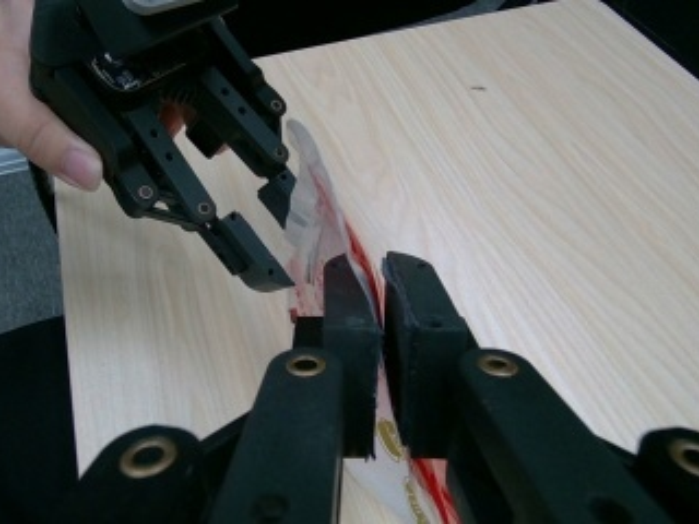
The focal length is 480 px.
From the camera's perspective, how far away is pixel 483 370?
7.2 centimetres

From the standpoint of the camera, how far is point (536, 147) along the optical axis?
1.349 feet

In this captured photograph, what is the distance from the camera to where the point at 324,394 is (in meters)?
0.065

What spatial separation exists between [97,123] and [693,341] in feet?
1.211

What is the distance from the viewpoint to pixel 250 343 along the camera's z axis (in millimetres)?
301

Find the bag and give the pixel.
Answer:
(315, 219)

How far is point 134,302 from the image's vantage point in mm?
312

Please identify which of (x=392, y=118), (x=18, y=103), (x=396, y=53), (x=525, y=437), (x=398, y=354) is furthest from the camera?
(x=396, y=53)

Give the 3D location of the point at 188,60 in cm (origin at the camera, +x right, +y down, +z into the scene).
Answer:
(-6.5, -8.2, 18.9)

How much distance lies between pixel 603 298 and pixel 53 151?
336 millimetres

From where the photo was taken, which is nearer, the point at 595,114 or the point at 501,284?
the point at 501,284

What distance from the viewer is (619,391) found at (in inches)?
11.75

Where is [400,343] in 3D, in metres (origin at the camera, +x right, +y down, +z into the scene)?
(0.009, 0.014, 0.083)

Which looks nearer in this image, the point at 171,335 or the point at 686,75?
the point at 171,335

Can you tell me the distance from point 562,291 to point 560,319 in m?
0.023

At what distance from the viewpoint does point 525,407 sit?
0.208ft

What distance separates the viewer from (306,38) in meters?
1.297

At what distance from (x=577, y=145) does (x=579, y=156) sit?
0.044ft
